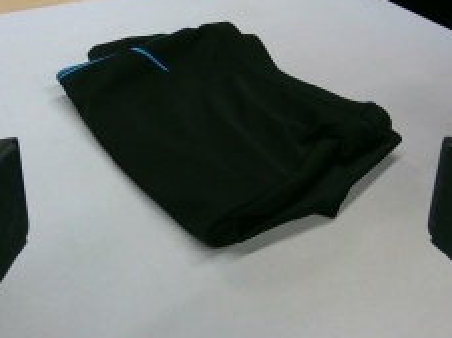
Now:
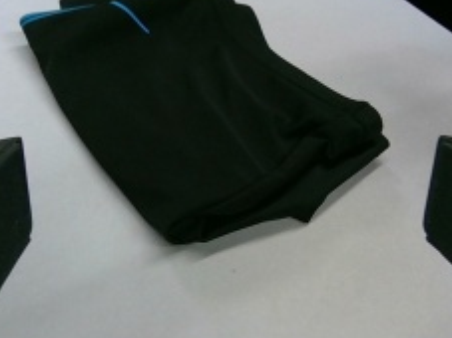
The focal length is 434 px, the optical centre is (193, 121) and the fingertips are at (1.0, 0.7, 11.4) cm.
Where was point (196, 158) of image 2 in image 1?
[223, 170]
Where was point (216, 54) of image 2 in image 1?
[229, 80]
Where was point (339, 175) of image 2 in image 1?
[357, 171]
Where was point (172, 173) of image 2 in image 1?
[204, 185]
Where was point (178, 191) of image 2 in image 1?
[211, 200]
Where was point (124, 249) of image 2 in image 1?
[172, 256]
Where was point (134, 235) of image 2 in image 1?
[178, 243]
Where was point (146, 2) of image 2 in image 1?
[162, 44]
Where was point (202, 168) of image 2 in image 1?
[229, 177]
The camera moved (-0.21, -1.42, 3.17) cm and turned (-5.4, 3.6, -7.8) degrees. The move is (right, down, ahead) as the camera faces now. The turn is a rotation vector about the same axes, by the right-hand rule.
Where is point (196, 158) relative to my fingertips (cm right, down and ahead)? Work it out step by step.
Same point in image 1: (223, 170)
Lens distortion: small
Without the rotation = (223, 170) rotated by (5.4, -3.6, 7.8) degrees = (192, 131)
Parallax in y = 131 - 158 = -27 px
Pixels from centre = 131 - 121 = 10 px
Depth = (focal length * move down - pixels from centre * move ahead) / parallax = (434 * (-1.42) - 10 * 3.17) / (-27) = (-616.28 - 31.7) / (-27) = -647.98 / (-27) = 24.0 cm
Right of the camera = (x - centre x) * depth / focal length = (196 - 193) * 24.0 / 434 = 0.2 cm
Down from the camera = (y - centre y) * depth / focal length = (158 - 121) * 24.0 / 434 = 2.0 cm
Offset = (right, down, depth) - fingertips = (0.2, 2.0, 24.0) - (1.0, 0.7, 11.4) = (-0.8, 1.3, 12.6) cm
Between the fingers? no
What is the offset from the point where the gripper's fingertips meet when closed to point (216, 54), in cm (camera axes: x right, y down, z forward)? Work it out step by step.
Same point in image 1: (229, 80)
Lens distortion: small
Without the rotation = (229, 80) rotated by (5.4, -3.6, 7.8) degrees = (210, 42)
Parallax in y = 42 - 54 = -12 px
Pixels from centre = 42 - 121 = -79 px
Depth = (focal length * move down - pixels from centre * move ahead) / parallax = (434 * (-1.42) - (-79) * 3.17) / (-12) = (-616.28 - (-250.43)) / (-12) = -365.85 / (-12) = 30.5 cm
Right of the camera = (x - centre x) * depth / focal length = (216 - 193) * 30.5 / 434 = 1.6 cm
Down from the camera = (y - centre y) * depth / focal length = (54 - 121) * 30.5 / 434 = -4.7 cm
Offset = (right, down, depth) - fingertips = (1.6, -4.7, 30.5) - (1.0, 0.7, 11.4) = (0.6, -5.4, 19.1) cm
Between the fingers? no
